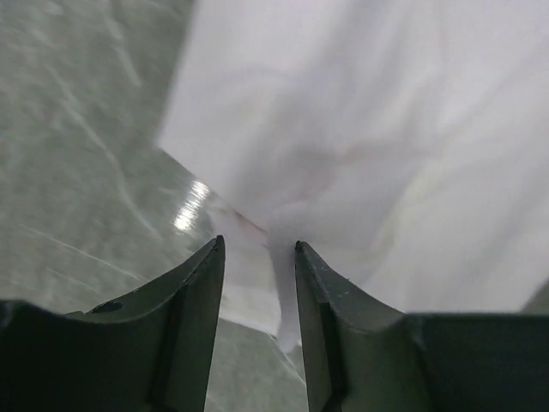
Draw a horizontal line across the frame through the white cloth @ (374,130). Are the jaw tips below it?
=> yes
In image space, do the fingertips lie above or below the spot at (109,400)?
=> above
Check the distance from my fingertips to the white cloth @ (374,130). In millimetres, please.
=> 121 millimetres
